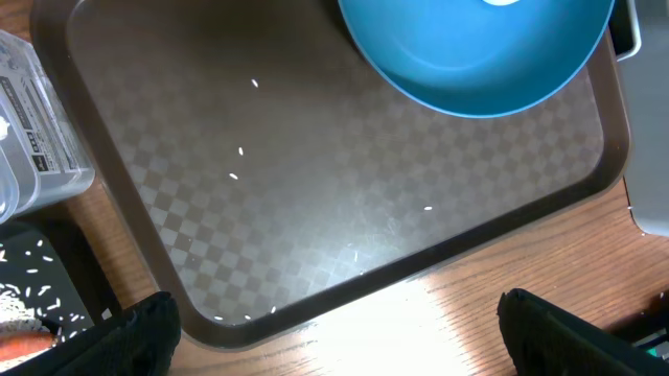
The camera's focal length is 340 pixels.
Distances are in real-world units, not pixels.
Please estimate how far the point at [489, 124] lies from the point at [439, 162]. -> about 5 cm
Distance from the point at [61, 213] to the point at [645, 84]? -> about 46 cm
Distance from camera to the point at [306, 346]: does it exceed 62 cm? -> no
How far away from the viewer does the point at [61, 213] sit? -> about 25 cm
From the camera, how far is the point at [489, 124]? -> about 29 cm
Is the point at [229, 41] nearer than 39 cm to the camera or not? -> yes
Give the depth of the point at [557, 175] relative to the camera. -> about 30 cm
Could you estimate how far the point at [645, 84] is from the camera? -> about 27 cm
